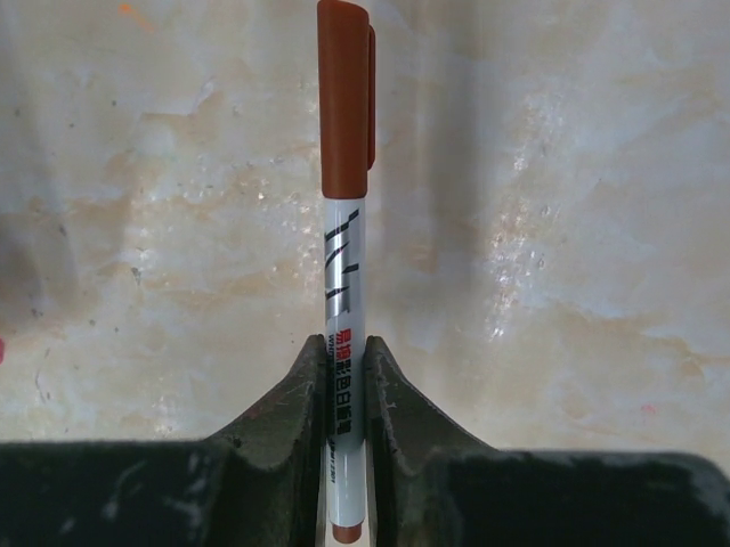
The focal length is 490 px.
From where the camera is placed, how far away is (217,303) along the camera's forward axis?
0.178m

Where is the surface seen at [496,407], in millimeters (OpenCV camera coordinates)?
(47, 48, 177)

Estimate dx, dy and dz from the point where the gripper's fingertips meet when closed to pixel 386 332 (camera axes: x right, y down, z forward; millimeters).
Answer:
(12, -1, 23)

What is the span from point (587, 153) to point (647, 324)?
59 mm

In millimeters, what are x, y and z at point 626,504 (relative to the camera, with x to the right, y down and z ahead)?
(17, 15, 32)

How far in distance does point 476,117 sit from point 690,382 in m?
0.112

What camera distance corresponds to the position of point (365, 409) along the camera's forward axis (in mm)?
128

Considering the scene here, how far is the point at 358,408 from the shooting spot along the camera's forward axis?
0.419 feet

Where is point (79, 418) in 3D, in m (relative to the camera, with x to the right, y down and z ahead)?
(-0.125, 0.064, 0.213)

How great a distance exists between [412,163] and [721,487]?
0.407 ft

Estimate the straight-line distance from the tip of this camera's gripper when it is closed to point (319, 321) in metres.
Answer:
0.028

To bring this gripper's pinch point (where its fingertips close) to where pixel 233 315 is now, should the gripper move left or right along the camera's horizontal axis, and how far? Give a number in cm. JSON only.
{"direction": "left", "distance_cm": 4.3}

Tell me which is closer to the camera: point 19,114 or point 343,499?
point 343,499

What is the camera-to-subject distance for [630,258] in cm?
14.8

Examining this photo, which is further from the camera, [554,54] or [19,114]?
[19,114]

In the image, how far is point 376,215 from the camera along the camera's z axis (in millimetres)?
155

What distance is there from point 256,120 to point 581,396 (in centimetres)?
14.1

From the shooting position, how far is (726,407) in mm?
162

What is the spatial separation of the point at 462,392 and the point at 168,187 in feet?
0.405

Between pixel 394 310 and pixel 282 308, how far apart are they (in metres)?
0.039

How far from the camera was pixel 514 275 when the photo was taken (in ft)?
0.512

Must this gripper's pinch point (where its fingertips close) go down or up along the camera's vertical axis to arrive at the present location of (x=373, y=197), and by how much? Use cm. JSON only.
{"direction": "up", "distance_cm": 4.5}

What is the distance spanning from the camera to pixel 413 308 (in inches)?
6.54

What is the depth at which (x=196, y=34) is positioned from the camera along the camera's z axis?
0.142 metres
